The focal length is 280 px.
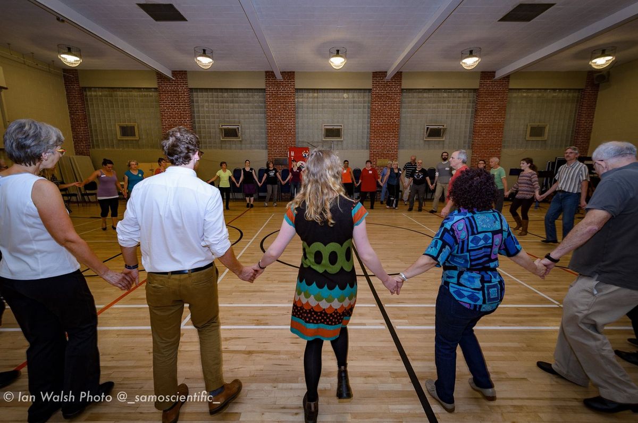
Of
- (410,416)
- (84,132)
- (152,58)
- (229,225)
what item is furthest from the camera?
(84,132)

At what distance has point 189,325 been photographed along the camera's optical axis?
2965 millimetres

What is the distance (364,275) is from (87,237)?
20.0 feet

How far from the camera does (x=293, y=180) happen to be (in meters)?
10.4

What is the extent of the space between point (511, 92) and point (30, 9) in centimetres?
1462

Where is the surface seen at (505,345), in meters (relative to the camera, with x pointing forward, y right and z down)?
(2.67, 1.75, 1.26)

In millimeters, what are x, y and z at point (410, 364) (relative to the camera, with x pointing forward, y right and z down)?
(2398, 774, 1292)

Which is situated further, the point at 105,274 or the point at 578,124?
the point at 578,124

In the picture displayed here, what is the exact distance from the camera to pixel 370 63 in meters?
9.84

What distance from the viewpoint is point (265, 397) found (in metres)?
2.07

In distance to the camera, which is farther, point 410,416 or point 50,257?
point 410,416

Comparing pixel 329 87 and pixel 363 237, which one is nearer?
pixel 363 237

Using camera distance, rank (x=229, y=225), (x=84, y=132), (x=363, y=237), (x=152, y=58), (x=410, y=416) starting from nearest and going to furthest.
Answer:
1. (x=363, y=237)
2. (x=410, y=416)
3. (x=229, y=225)
4. (x=152, y=58)
5. (x=84, y=132)

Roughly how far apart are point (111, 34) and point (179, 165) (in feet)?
28.3

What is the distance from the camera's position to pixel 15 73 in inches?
347

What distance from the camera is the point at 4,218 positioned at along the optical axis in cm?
157

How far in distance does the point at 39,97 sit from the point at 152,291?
12.5 metres

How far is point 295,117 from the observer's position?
11.1 m

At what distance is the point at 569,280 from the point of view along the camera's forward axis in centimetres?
413

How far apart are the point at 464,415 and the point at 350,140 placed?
10.4m

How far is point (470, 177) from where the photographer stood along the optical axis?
1.68m

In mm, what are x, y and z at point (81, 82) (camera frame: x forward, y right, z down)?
(10758, -8986, -4890)

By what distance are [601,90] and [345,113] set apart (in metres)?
9.50
